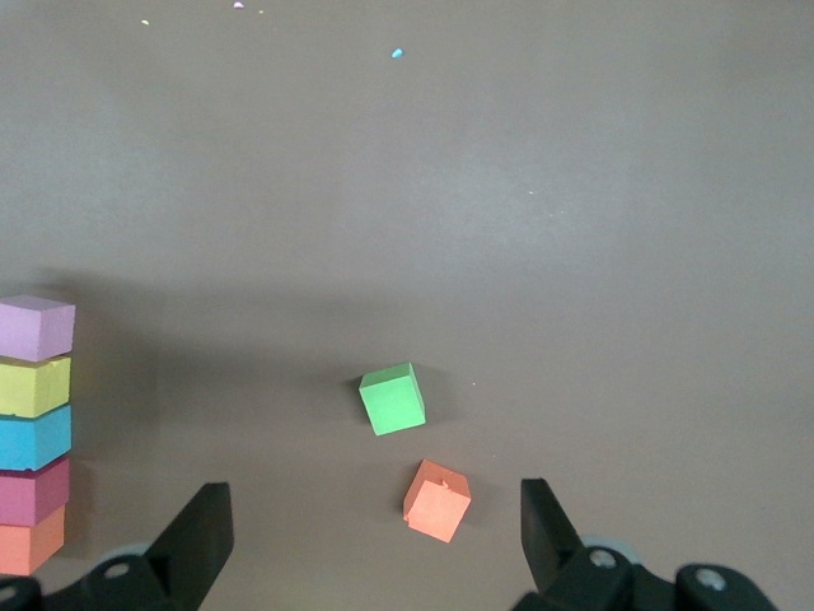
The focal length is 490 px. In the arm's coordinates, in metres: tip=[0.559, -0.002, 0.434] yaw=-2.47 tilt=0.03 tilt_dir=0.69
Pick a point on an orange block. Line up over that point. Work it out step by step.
Orange block: pixel (436, 502)
Going straight down, the gripper lands at: (408, 314)
Error right in the picture: about 0.032 m
Error up in the picture: about -0.212 m
Picture right, in the arm's axes = (cos(yaw), sin(yaw)) = (cos(-2.47), sin(-2.47)) = (-0.783, -0.622)
Picture up, in the arm's axes = (-sin(yaw), cos(yaw)) = (0.622, -0.783)
Move = error right * picture right + error up * picture up = 0.032 * (-0.783, -0.622) + (-0.212) * (0.622, -0.783) = (-0.157, 0.146) m
Goal = tip + move = (0.559, -0.002) + (-0.157, 0.146) = (0.402, 0.144) m
Length of the move = sqrt((-0.157)^2 + 0.146^2) = 0.214 m
Lined up already (within 0.02 m)? 0.214 >= 0.02, so no
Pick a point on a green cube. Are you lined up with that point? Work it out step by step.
Green cube: pixel (391, 395)
Going straight down, the gripper lands at: (408, 314)
Error right in the picture: about -0.019 m
Error up in the picture: about -0.083 m
Picture right, in the arm's axes = (cos(yaw), sin(yaw)) = (cos(-2.47), sin(-2.47)) = (-0.783, -0.622)
Picture up, in the arm's axes = (-sin(yaw), cos(yaw)) = (0.622, -0.783)
Move = error right * picture right + error up * picture up = -0.019 * (-0.783, -0.622) + (-0.083) * (0.622, -0.783) = (-0.037, 0.077) m
Goal = tip + move = (0.559, -0.002) + (-0.037, 0.077) = (0.522, 0.075) m
Length of the move = sqrt((-0.037)^2 + 0.077^2) = 0.085 m
Lined up (within 0.02 m)? 0.085 >= 0.02, so no
